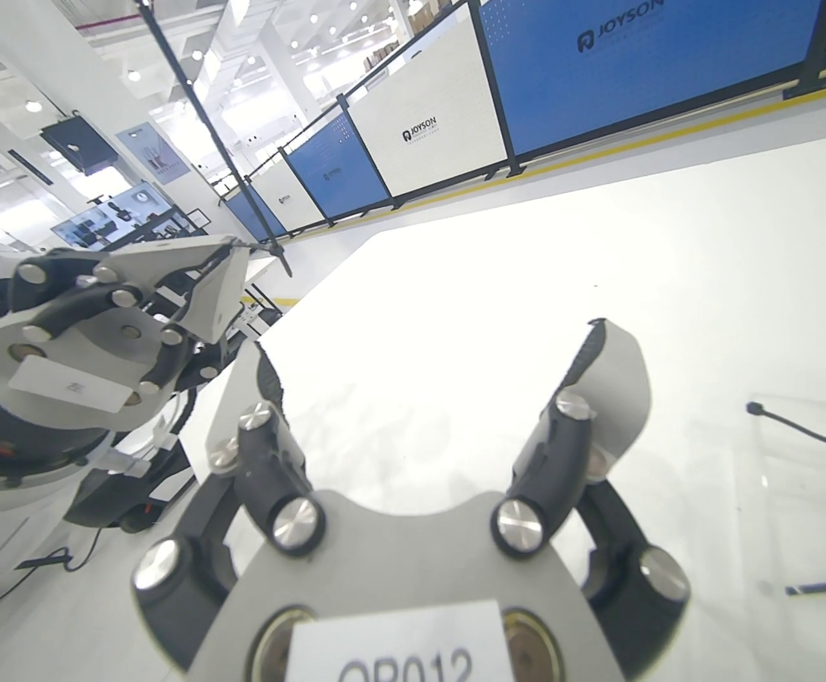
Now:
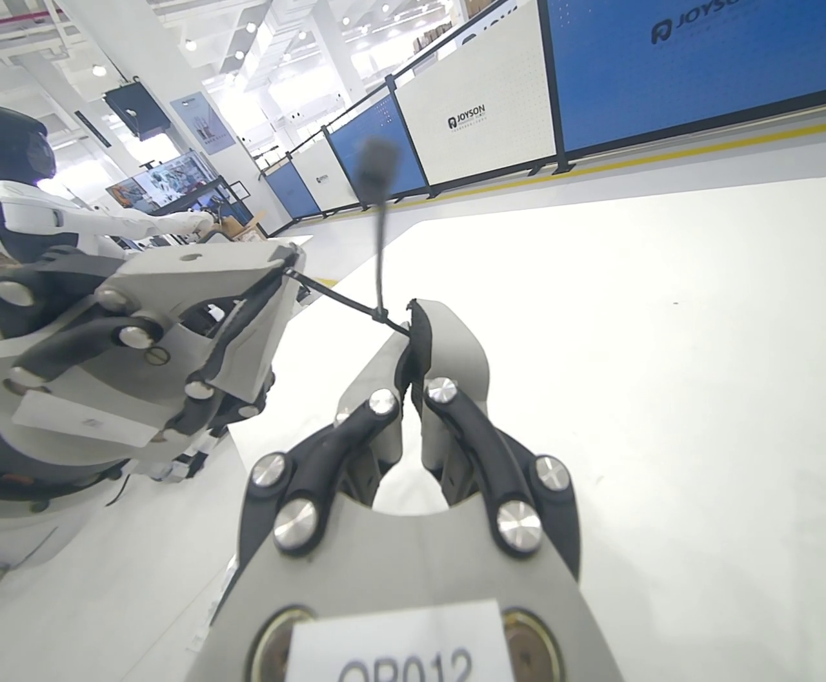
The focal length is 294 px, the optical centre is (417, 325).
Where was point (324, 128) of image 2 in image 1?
[281, 149]
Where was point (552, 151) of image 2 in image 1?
[504, 156]
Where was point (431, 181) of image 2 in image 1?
[393, 192]
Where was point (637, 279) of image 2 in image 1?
[569, 265]
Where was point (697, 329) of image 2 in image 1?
[618, 305]
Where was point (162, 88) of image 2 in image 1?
[105, 121]
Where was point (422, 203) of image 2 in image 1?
[387, 214]
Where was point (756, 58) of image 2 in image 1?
[674, 57]
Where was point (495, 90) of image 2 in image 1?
[444, 102]
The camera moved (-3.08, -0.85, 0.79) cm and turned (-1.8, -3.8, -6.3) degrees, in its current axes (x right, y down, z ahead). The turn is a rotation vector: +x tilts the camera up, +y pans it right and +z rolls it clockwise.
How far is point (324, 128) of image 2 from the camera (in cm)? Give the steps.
Same point in image 1: (281, 149)
Lens distortion: small
Without the rotation = (281, 149) rotated by (1.8, 3.8, 6.3) degrees = (322, 128)
Disparity in x = 322 - 324 = -2 px, too small to triangulate
Estimated depth ≈ 345.9 cm
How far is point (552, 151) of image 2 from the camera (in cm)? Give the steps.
Same point in image 1: (504, 156)
Lens distortion: small
Without the rotation = (504, 156) rotated by (1.8, 3.8, 6.3) degrees = (547, 151)
Disparity in x = 547 - 552 = -5 px, too small to triangulate
Estimated depth ≈ 216.0 cm
